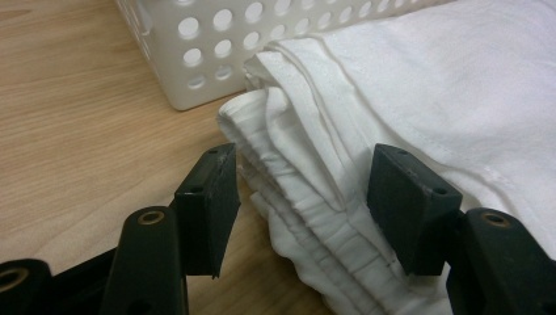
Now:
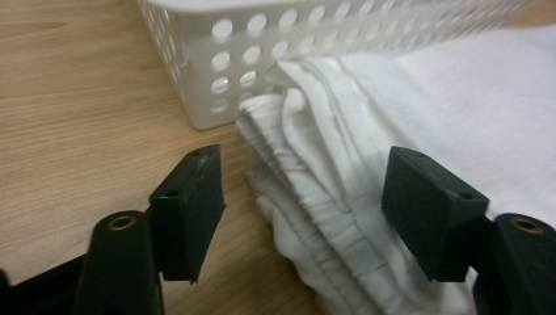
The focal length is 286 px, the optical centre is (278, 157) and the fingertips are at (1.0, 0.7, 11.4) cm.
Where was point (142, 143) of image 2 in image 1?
[119, 128]
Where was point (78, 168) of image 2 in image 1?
[53, 158]
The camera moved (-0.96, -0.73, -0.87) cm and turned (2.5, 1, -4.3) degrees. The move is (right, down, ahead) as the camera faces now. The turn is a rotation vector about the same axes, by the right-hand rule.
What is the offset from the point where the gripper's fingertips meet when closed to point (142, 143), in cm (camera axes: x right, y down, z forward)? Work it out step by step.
In image 1: (119, 128)
Lens distortion: small
Without the rotation = (119, 128) rotated by (-2.5, -1, 4.3) degrees = (115, 128)
Shift in x = 115 - 142 = -27 px
Pixels from centre = 115 - 278 = -163 px
Depth = (focal length * move right - pixels from centre * move ahead) / shift = (286 * (-0.96) - (-163) * (-0.87)) / (-27) = (-274.56 - 141.81) / (-27) = -416.37 / (-27) = 15.4 cm
Right of the camera = (x - centre x) * depth / focal length = (142 - 278) * 15.4 / 286 = -7.3 cm
Down from the camera = (y - centre y) * depth / focal length = (143 - 157) * 15.4 / 286 = -0.8 cm
From the fingertips = (right, down, depth) - fingertips = (-7.3, -0.8, 15.4) - (1.0, 0.7, 11.4) = (-8.3, -1.5, 4.0) cm
Would closing now pinch that exact spot? no
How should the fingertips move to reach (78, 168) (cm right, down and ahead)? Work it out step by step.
In image 1: (53, 158)
Lens distortion: small
Without the rotation = (53, 158) rotated by (-2.5, -1, 4.3) degrees = (45, 153)
Shift in x = 45 - 78 = -33 px
Pixels from centre = 45 - 278 = -233 px
Depth = (focal length * move right - pixels from centre * move ahead) / shift = (286 * (-0.96) - (-233) * (-0.87)) / (-33) = (-274.56 - 202.71) / (-33) = -477.27 / (-33) = 14.5 cm
Right of the camera ≈ -10.3 cm
Down from the camera ≈ 0.6 cm
From the fingertips = (right, down, depth) - fingertips = (-10.3, 0.6, 14.5) - (1.0, 0.7, 11.4) = (-11.3, -0.1, 3.1) cm
Would closing now pinch that exact spot? no
